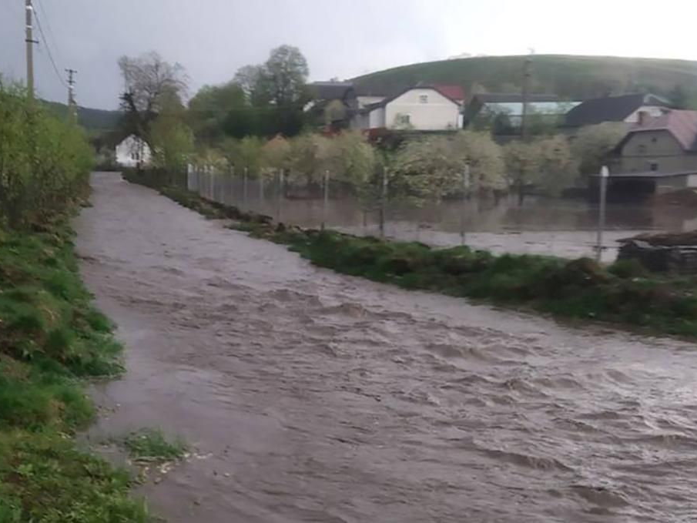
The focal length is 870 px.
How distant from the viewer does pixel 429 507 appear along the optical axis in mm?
5720

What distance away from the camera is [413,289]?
1560 cm

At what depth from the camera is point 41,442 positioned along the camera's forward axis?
585cm

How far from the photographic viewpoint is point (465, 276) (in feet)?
50.8

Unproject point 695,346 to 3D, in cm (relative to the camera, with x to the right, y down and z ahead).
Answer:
(436, 107, 1109)

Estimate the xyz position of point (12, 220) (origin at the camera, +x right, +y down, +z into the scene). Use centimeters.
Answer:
(-713, -87, 1828)

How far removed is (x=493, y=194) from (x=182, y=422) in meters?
32.9

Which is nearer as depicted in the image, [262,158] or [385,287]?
[385,287]

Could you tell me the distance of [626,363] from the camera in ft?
33.3

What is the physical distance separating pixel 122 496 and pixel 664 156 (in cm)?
5037

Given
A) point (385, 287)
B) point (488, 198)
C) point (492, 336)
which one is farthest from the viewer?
point (488, 198)

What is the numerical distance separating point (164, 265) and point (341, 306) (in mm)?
7127

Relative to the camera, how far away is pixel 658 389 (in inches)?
354

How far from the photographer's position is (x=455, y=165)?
33.2 meters

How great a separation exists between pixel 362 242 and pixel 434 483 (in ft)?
44.0

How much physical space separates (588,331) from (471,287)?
315 centimetres

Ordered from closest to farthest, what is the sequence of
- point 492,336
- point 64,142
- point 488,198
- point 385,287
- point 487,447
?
1. point 487,447
2. point 492,336
3. point 385,287
4. point 64,142
5. point 488,198

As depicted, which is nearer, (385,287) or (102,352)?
(102,352)

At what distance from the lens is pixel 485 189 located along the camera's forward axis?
39.3 m

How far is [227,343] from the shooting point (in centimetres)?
1088

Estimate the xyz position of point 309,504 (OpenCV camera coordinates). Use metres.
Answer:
(-0.25, 1.59, 5.69)

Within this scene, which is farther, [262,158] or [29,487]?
[262,158]

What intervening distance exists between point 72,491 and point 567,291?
32.5 feet
